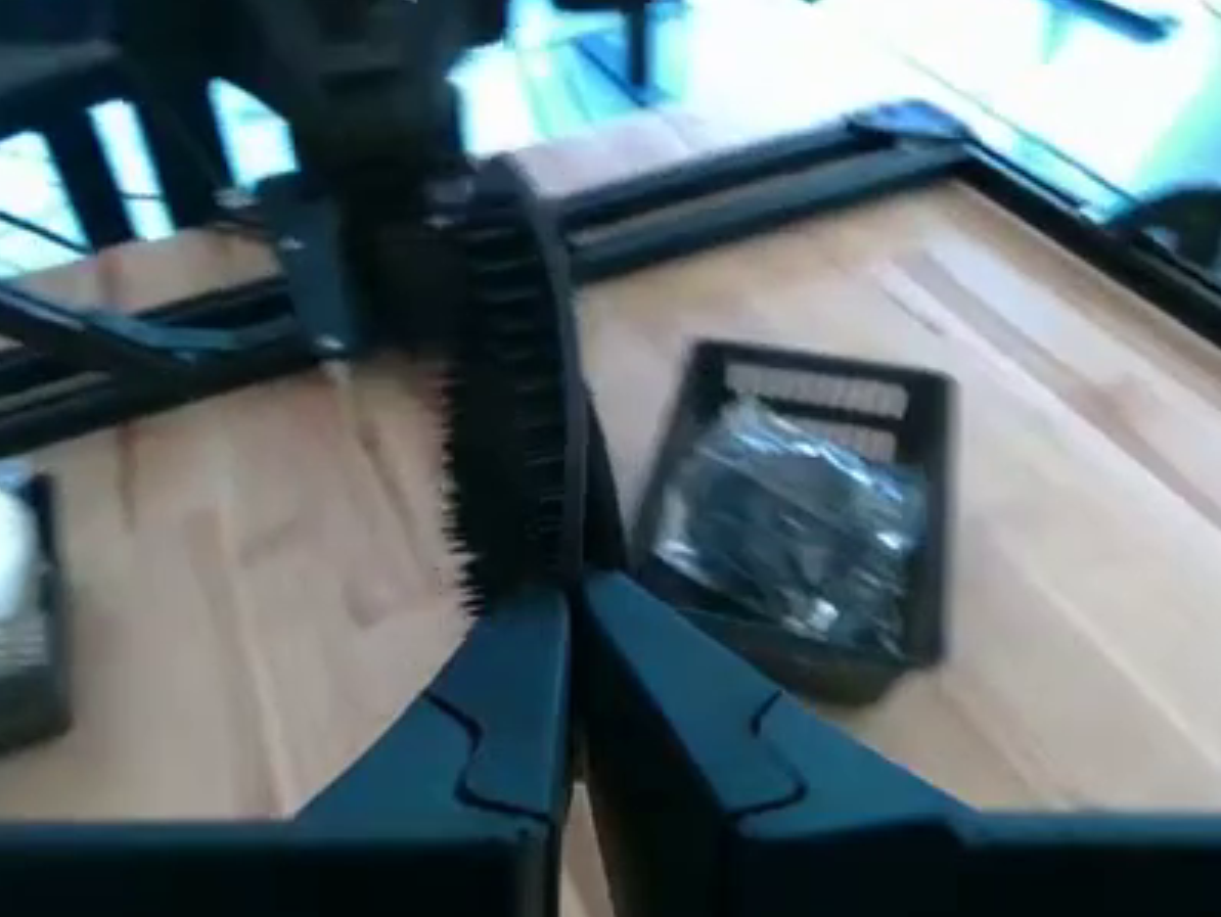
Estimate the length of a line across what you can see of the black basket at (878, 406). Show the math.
Real span ≈ 11.1 cm
Edge pixels: (643, 501), (947, 546)
Apparent span = √((947 - 643)² + (546 - 501)²) = 307 px
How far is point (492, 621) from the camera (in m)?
0.09
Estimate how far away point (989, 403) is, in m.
0.48
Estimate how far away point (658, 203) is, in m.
0.63
